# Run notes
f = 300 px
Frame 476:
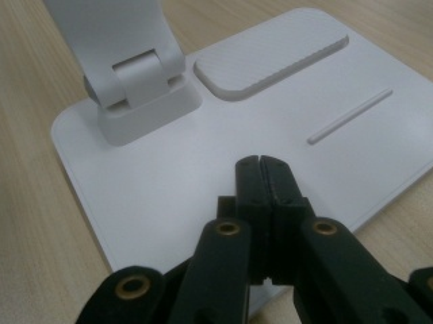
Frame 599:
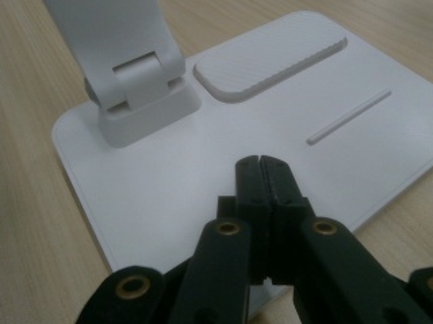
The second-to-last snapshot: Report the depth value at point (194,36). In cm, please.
about 20.7cm
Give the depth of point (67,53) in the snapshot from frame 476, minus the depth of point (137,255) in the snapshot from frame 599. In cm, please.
9.7cm
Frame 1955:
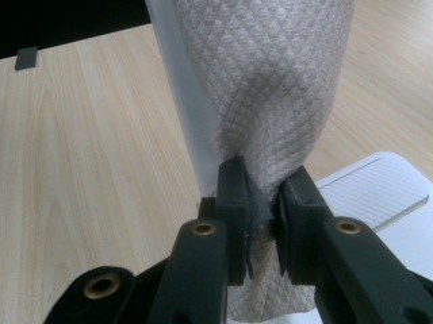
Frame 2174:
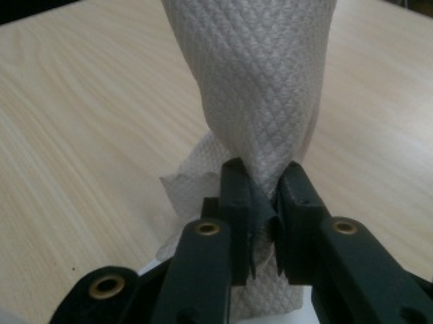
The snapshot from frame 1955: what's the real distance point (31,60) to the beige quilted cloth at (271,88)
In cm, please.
about 36.6cm
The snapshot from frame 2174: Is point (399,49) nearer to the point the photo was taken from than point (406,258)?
no
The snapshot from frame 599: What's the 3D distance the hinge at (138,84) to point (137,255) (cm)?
about 6.6cm
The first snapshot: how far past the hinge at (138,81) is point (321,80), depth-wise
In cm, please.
about 2.9cm
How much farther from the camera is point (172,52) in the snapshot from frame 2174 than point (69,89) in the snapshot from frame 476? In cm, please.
9.9cm
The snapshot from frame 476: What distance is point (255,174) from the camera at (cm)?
about 9.0cm
